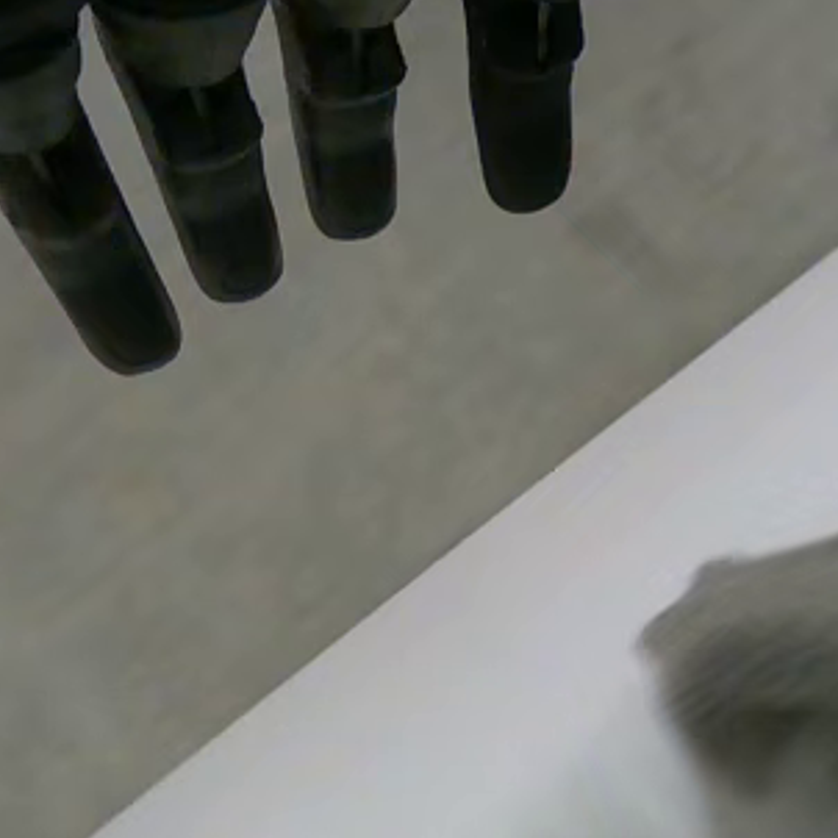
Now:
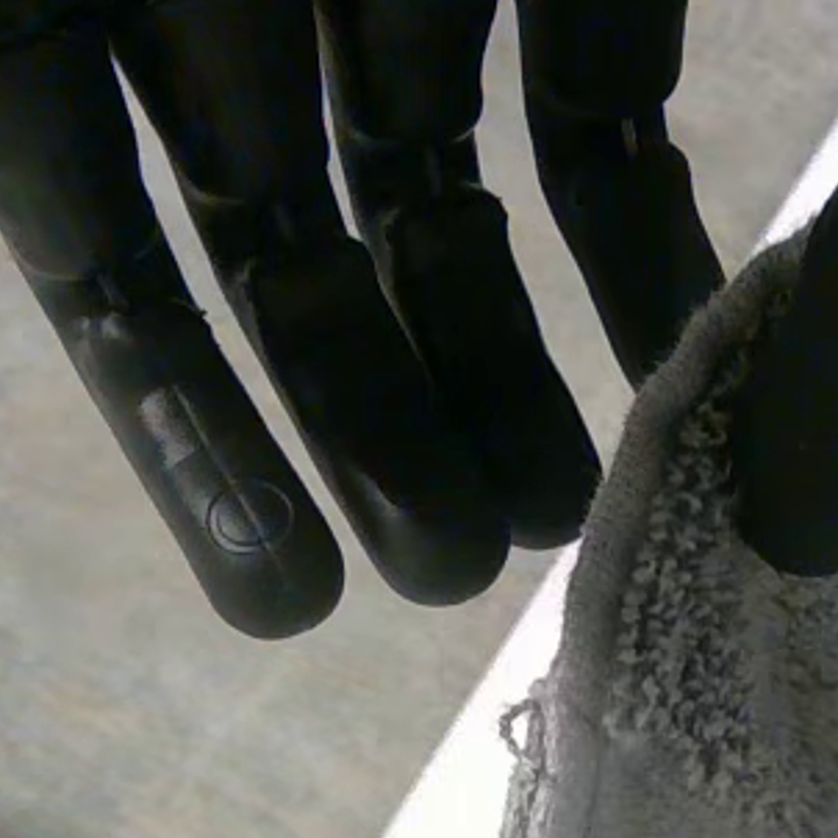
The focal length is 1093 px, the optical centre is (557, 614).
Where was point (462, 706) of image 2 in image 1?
[253, 703]
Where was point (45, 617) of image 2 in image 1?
out of view
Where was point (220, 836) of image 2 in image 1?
out of view
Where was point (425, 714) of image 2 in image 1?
[214, 700]
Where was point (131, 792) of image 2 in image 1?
out of view
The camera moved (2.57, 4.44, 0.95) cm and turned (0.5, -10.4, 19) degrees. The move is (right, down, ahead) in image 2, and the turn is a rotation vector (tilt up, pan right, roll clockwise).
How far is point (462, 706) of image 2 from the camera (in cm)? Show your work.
Match in image 1: (253, 703)
Lens distortion: small
With the camera's turn undone = (253, 703) rotated by (-0.5, 10.4, -19) degrees = (500, 769)
Parallax in y = 769 - 706 = 63 px
Pixels from centre = 769 - 614 = 155 px
Depth = (focal length * move down - pixels from centre * move ahead) / parallax = (1093 * 4.44 - 155 * 0.95) / 63 = (4852.92 - 147.25) / 63 = 4705.67 / 63 = 74.7 cm
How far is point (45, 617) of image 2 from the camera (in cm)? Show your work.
Match in image 1: out of view, so can't triangulate
Estimated depth: about 67.5 cm
